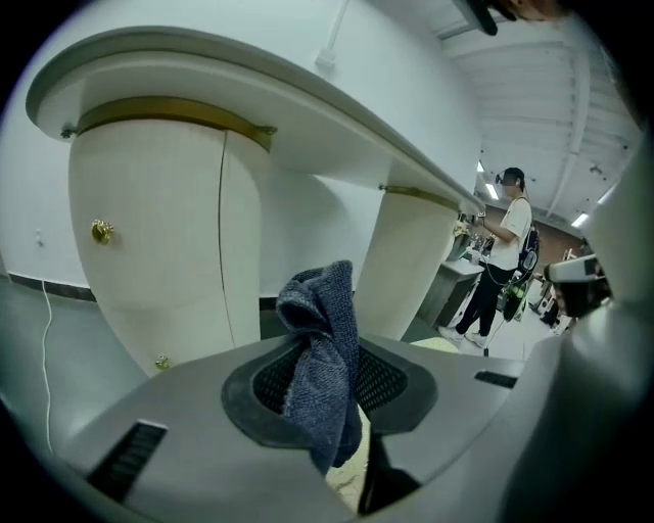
1. How far is pixel (x=347, y=276) from me, looking through this camera (centimeters)?
9.0 cm.
2. Checking: how far is the cloth located at (x=322, y=373) from my camera right now (centimeters)?
7.4 cm.
3. What's the straight distance from the cloth located at (x=322, y=373) over to pixel (x=234, y=345) (centimeters)?
30.8 cm.
4. For this photo, is pixel (x=366, y=276) or pixel (x=304, y=250) closer to the camera?
Pixel (x=366, y=276).
